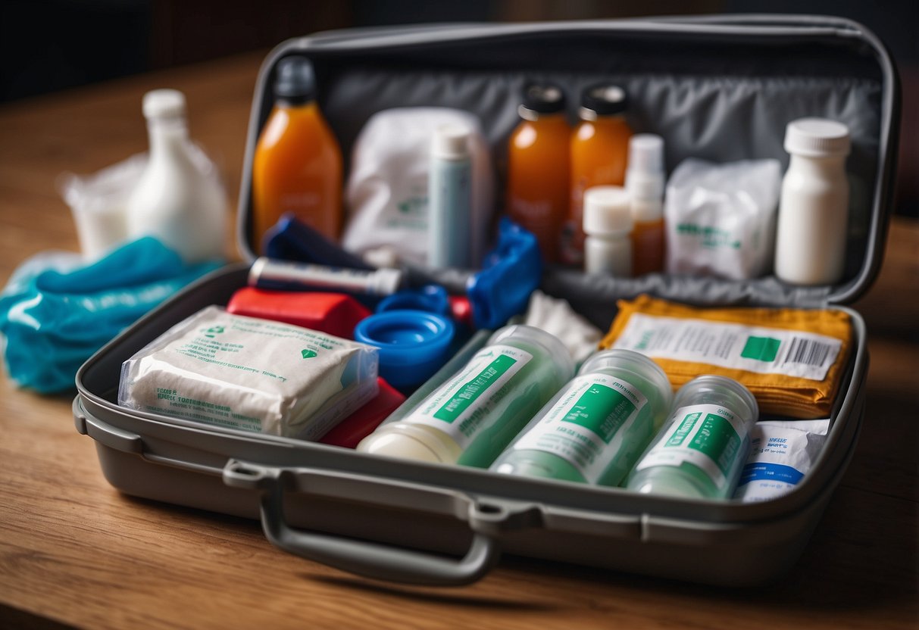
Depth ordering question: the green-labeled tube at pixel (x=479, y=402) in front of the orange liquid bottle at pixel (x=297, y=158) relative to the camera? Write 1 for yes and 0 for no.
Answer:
1
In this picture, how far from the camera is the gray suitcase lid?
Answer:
89.8 centimeters
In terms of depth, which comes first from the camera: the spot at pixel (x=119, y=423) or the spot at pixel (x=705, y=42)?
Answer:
The spot at pixel (x=119, y=423)
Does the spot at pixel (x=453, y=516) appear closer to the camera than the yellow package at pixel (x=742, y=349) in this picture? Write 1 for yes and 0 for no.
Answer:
1
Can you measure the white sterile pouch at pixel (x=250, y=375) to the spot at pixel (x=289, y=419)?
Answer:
3.2 centimeters
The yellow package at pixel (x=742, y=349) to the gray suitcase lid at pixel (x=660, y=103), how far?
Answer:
18.6 centimeters
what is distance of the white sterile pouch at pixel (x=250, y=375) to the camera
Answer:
70.5 centimeters
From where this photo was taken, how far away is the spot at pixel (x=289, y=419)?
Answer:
68.9 centimeters
